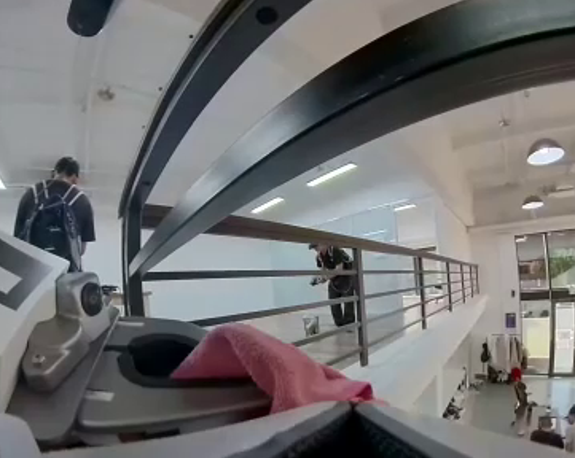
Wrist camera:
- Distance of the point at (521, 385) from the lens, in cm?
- 239.0 centimeters
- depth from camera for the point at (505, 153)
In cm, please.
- 351.4 centimeters
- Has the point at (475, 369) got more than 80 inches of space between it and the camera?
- Yes
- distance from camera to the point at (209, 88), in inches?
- 11.4 inches
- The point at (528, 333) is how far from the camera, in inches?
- 151.2 inches
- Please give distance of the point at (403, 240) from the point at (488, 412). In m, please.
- 4.208 meters
